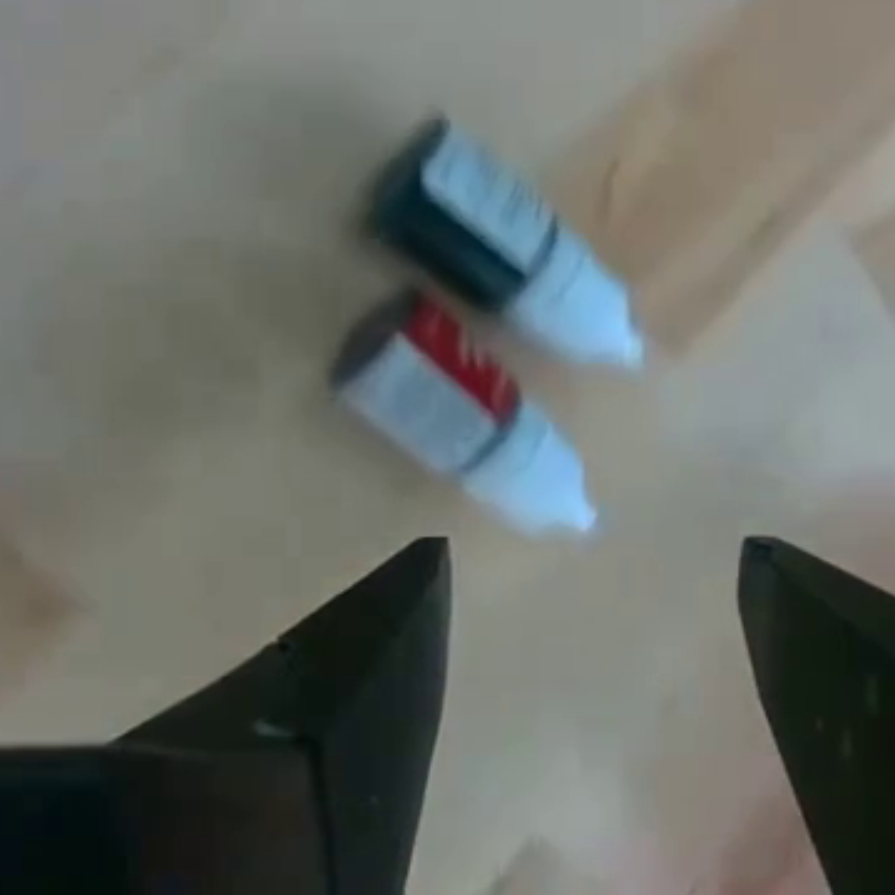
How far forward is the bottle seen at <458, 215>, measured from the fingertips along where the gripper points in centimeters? 2.0 cm
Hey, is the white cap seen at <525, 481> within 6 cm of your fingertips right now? yep
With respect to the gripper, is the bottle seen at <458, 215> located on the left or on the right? left
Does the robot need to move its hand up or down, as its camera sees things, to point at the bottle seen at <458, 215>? up
